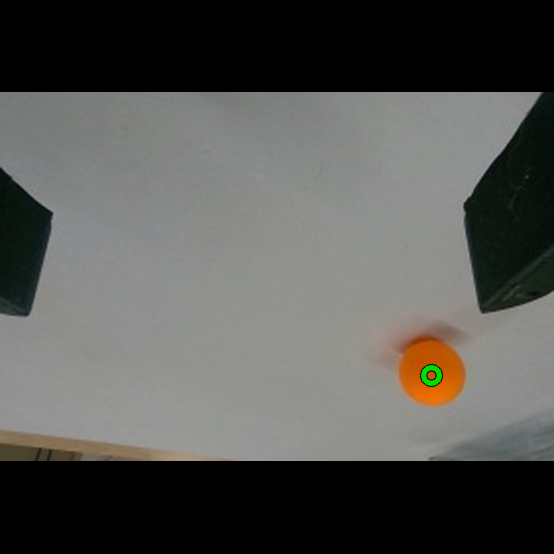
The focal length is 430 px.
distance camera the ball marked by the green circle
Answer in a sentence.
From where the picture was taken, the ball marked by the green circle is about 25.2 cm away.
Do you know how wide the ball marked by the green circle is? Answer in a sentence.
The estimated width of the ball marked by the green circle is 3.9 cm.
